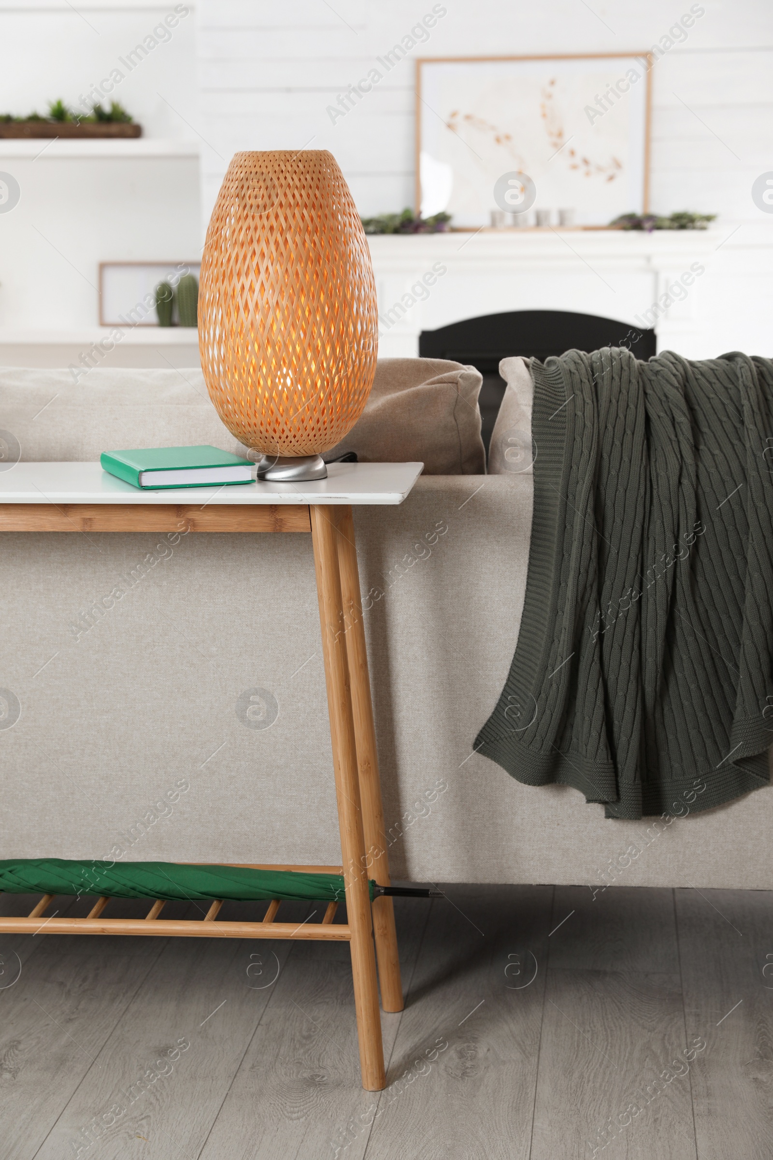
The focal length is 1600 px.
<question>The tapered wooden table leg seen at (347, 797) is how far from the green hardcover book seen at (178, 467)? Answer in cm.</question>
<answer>49.1</answer>
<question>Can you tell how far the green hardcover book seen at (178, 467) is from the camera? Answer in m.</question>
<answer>2.023</answer>
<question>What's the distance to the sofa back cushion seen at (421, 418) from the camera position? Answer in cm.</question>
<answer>230.4</answer>
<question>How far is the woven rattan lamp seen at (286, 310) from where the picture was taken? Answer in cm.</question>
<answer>204.0</answer>
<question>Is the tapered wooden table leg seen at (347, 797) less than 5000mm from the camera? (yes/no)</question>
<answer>yes</answer>
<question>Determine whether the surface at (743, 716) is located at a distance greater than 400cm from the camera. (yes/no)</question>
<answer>no</answer>
